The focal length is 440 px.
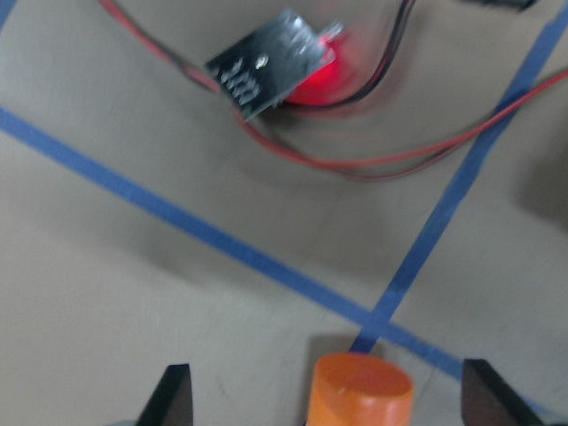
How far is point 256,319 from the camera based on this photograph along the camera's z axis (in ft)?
0.750

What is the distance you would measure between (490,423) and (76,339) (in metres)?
0.196

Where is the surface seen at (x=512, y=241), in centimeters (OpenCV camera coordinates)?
(11.5, 1.4, 22.3)

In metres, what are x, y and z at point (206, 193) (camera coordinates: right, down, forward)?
(-0.039, -0.010, 0.223)

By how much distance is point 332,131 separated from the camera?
220mm

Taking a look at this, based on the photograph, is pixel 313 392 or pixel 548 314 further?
pixel 548 314

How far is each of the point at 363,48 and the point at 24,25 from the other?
16.7cm

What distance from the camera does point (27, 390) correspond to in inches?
9.15

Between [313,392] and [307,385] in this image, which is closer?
[313,392]

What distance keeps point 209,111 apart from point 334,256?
96mm

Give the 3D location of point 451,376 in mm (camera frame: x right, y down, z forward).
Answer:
(88, 86, 231)

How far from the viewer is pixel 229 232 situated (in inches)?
8.85

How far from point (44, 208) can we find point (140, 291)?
0.208 ft

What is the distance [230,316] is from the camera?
22.8 cm

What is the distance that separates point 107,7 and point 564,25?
0.224 m

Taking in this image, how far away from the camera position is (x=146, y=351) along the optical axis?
23.0 cm

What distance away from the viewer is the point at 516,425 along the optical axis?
0.358 ft

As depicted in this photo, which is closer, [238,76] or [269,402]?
[238,76]

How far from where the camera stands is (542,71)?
0.217 meters

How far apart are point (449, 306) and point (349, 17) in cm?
15.3

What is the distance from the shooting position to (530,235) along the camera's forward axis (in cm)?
22.3
